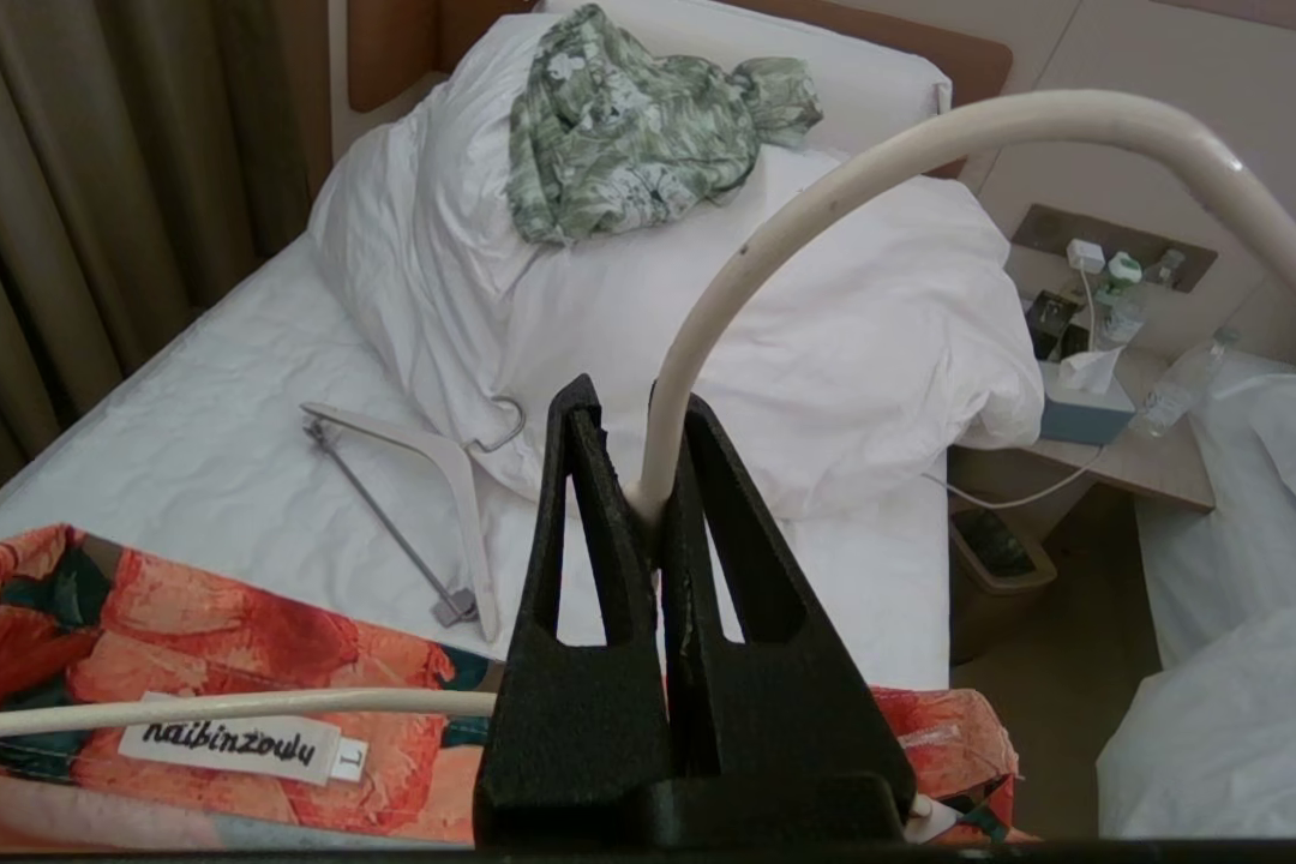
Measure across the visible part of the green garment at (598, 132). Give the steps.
Physical size ~ 30.6 cm
Edge pixels: (513, 109), (748, 173)
Size in the image = sqrt((748 - 513)**2 + (173 - 109)**2) = 244 px
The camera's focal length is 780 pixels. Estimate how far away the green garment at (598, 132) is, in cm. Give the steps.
Distance = focal length * physical size / size in the image = 780 * 30.6 / 244 = 97.8 cm
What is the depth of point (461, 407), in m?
1.052
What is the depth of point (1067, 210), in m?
1.505
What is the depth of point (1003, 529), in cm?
150.4
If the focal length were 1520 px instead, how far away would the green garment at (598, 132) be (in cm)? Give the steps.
Distance = focal length * physical size / size in the image = 1520 * 30.6 / 244 = 190.6 cm
